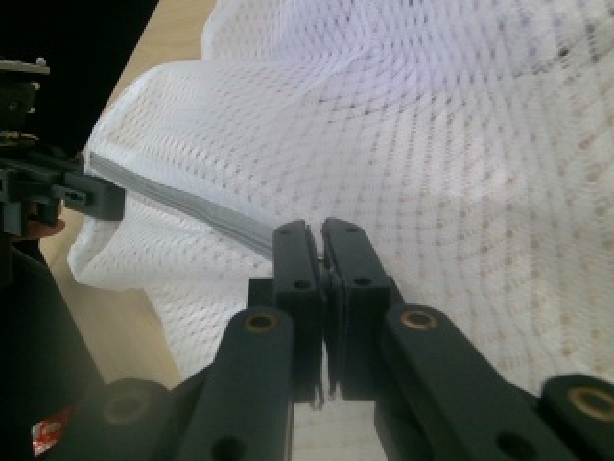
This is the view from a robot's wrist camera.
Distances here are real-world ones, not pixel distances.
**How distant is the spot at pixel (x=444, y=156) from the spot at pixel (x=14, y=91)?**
Roughly 26.0 centimeters

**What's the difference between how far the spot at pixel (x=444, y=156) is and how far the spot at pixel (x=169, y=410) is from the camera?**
Roughly 9.1 centimeters

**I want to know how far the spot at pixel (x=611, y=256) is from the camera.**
Roughly 12.0 centimeters

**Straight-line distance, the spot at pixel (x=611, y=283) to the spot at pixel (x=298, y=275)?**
Roughly 9.3 centimeters

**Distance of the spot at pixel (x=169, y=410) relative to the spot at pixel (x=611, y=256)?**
Roughly 12.2 centimeters

